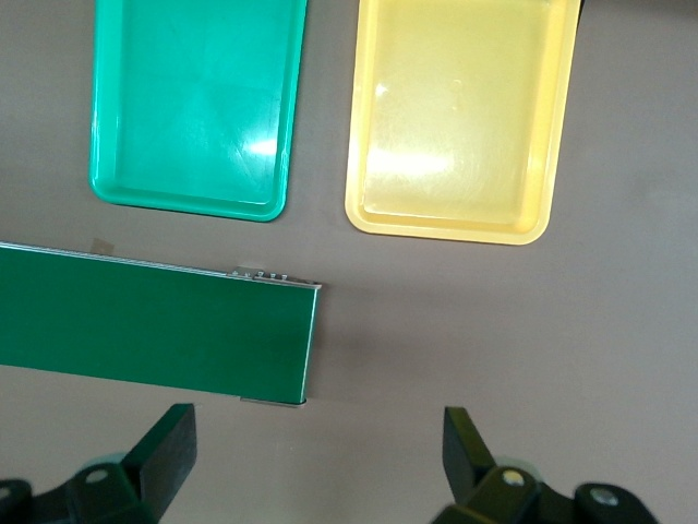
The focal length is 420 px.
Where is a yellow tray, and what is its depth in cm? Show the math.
Location: (458, 120)
Edge pixels: (351, 108), (562, 123)
Size in the image = sqrt((562 - 351)^2 + (123 - 108)^2) = 212 px
Actual size: about 26.6 cm
Distance from the camera = focal length * actual size / size in the image = 420 * 26.6 / 212 = 52.7 cm
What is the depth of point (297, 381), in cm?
53.0
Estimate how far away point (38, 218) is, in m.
0.57
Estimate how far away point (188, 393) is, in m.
0.60
